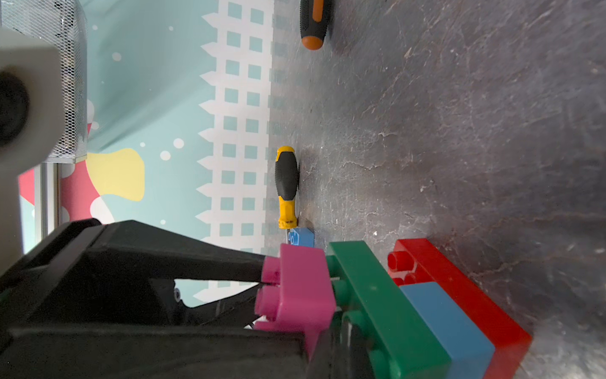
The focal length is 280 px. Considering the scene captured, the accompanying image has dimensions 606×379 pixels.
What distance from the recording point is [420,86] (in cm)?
15.7

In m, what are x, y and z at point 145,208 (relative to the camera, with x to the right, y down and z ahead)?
(-0.342, 0.038, 0.675)

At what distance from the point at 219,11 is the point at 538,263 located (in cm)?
75.7

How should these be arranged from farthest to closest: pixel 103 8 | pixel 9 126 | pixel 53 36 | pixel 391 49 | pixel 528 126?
pixel 103 8 → pixel 53 36 → pixel 391 49 → pixel 528 126 → pixel 9 126

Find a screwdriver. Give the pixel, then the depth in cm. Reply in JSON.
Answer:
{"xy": [314, 0], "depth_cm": 29.0}

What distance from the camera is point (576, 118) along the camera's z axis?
0.268 ft

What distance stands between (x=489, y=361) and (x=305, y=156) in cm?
31.3

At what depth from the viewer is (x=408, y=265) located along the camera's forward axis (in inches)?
5.34

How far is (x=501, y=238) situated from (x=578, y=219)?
2.8 cm

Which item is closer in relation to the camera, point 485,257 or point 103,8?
point 485,257

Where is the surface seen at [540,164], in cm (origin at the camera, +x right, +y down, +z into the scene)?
(8.5, -0.8, 9.2)

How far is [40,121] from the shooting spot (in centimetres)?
8.2

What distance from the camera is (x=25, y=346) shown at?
0.080m

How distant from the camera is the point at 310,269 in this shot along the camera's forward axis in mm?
115

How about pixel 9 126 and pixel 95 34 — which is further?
pixel 95 34

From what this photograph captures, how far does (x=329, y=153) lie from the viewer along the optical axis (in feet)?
0.964

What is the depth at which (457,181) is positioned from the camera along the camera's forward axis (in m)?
0.129
